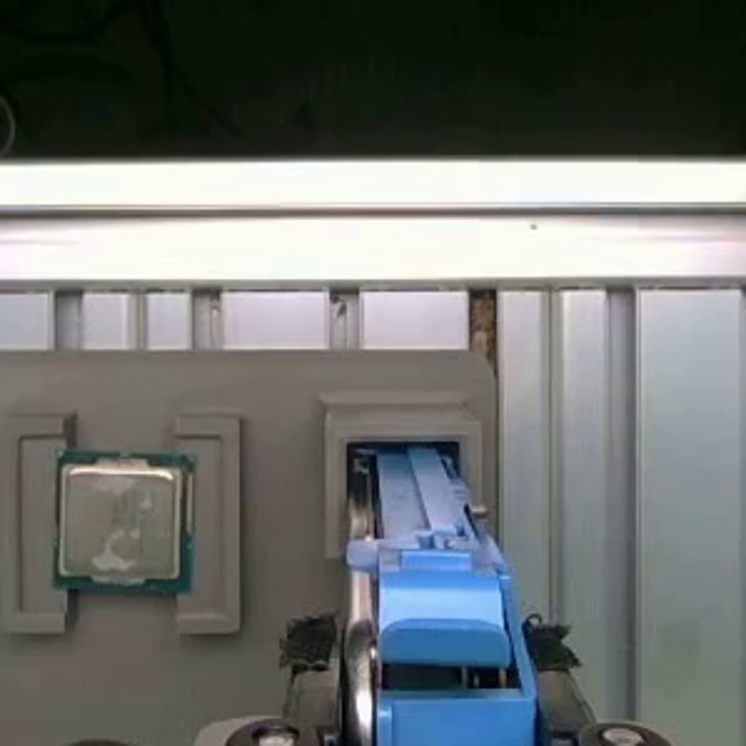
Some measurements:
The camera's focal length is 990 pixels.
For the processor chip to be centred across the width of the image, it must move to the right.
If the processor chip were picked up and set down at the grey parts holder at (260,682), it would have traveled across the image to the right.
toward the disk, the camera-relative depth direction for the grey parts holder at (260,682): closer
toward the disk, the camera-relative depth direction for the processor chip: closer
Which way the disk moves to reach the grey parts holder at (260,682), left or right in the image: left.
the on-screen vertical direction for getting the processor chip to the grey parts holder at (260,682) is down
